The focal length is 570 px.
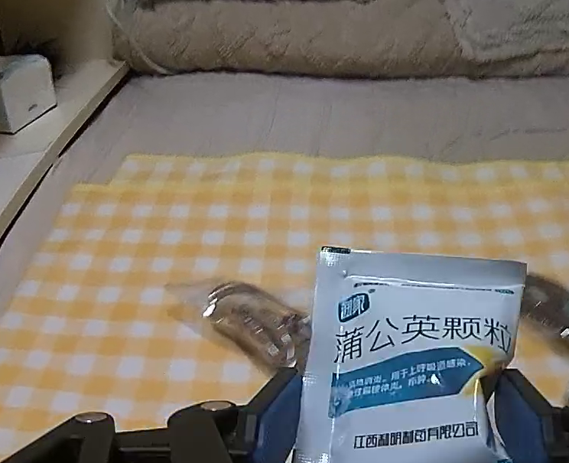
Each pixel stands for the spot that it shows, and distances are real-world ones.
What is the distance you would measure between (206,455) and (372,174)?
1.720ft

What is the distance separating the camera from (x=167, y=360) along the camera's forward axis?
40.2cm

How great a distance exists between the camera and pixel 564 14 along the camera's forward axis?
2.554ft

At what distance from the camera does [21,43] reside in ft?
2.91

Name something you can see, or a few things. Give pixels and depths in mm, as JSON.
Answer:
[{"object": "upright white sachet", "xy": [414, 379], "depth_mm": 139}]

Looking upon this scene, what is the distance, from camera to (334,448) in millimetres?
136

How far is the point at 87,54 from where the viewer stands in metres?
0.89

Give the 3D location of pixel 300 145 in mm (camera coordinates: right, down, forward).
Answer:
(18, -99, 661)

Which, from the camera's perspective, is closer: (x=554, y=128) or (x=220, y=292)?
(x=220, y=292)

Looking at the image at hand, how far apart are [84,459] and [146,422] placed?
0.29 m

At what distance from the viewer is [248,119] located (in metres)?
0.73

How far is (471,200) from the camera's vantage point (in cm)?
55.2

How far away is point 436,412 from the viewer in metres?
0.13

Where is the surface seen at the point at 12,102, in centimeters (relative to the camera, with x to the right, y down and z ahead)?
(-36.4, -16.5, 67.8)

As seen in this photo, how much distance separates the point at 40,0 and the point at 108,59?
0.548 feet

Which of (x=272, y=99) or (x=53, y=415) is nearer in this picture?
(x=53, y=415)

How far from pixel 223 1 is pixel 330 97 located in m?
0.25

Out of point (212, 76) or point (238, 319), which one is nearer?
point (238, 319)
